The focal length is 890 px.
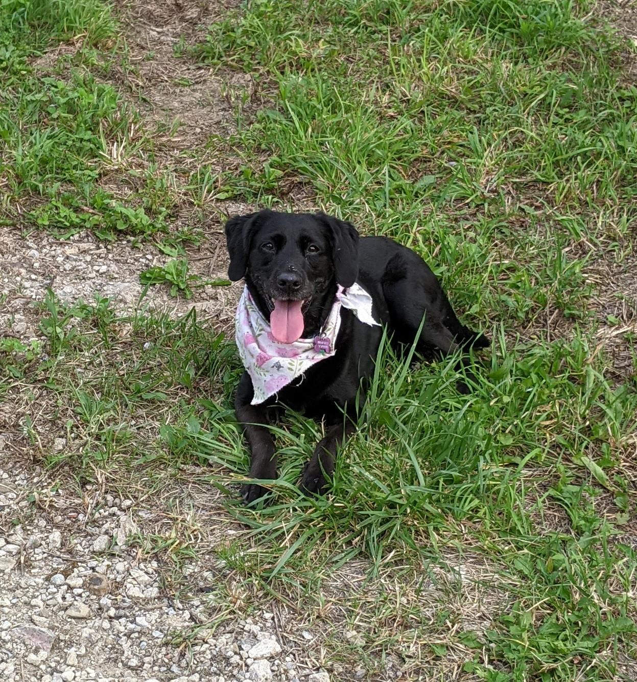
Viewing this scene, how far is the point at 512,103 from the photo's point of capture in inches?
221

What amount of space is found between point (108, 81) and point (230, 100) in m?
0.81

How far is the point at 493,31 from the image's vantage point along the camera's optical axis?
230 inches

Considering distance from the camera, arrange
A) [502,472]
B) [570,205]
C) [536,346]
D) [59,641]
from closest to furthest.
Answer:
[59,641] → [502,472] → [536,346] → [570,205]

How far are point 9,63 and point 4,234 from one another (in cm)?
146

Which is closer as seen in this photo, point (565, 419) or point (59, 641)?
point (59, 641)

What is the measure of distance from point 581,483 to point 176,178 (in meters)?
2.96

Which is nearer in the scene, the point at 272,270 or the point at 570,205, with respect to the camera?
the point at 272,270

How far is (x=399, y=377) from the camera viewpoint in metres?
3.91

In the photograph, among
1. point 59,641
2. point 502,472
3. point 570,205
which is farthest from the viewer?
point 570,205

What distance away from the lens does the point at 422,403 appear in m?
3.73

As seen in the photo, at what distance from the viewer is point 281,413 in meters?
3.95

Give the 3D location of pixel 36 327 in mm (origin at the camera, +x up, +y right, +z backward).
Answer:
(64, -1382, -4332)

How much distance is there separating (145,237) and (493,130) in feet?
7.26

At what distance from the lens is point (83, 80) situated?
5641 millimetres

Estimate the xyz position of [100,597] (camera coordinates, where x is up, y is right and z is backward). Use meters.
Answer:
(-0.89, -0.76, -3.08)

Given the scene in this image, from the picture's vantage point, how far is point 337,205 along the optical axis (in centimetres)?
504

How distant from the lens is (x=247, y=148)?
5.42 metres

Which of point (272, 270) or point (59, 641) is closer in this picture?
point (59, 641)

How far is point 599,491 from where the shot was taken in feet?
11.9

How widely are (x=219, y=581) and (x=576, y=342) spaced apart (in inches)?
82.1

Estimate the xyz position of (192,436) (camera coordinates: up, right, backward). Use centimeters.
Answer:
(-40, -53, -370)

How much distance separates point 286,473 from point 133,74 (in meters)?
3.42
